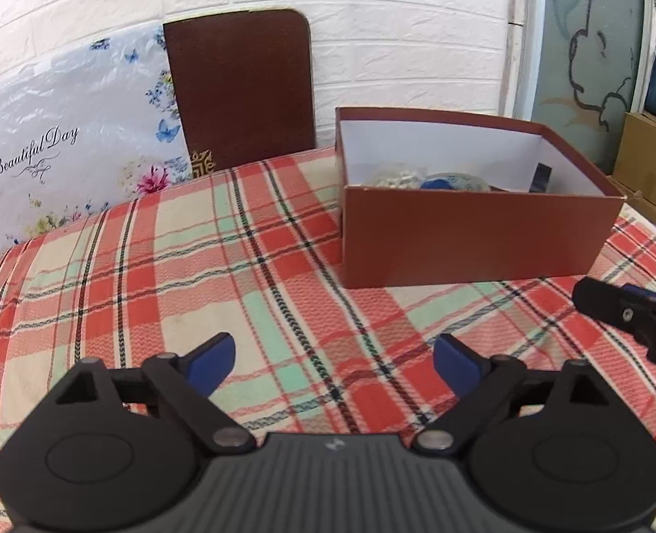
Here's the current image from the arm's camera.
Which lies at the greater depth: the brown board at [240, 93] or the plaid tablecloth at [258, 256]? The brown board.
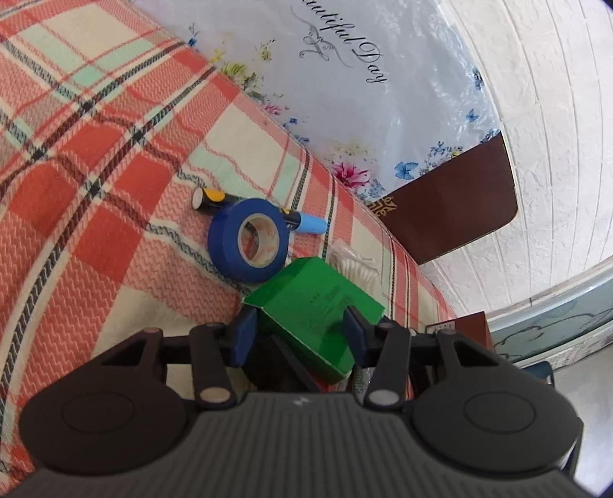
Which lies at the greater depth: the plaid tablecloth at [96, 161] or the marker at [310, 224]? The marker.
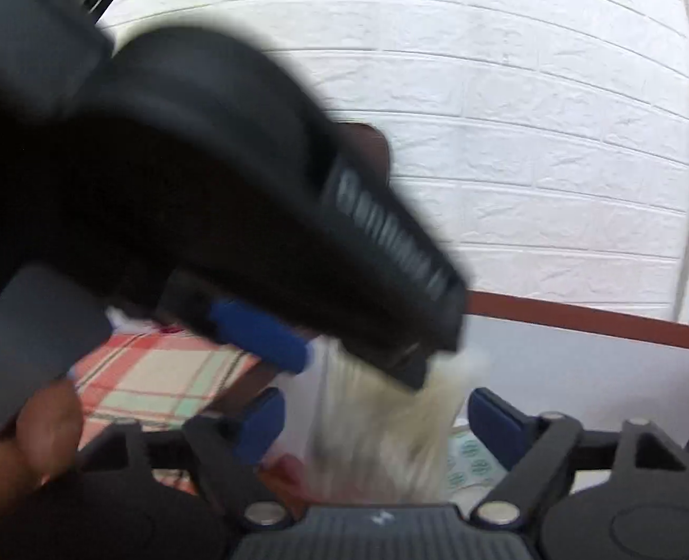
Which lies at the greater depth: the box at [610, 324] or the spot at pixel [468, 17]? The spot at pixel [468, 17].
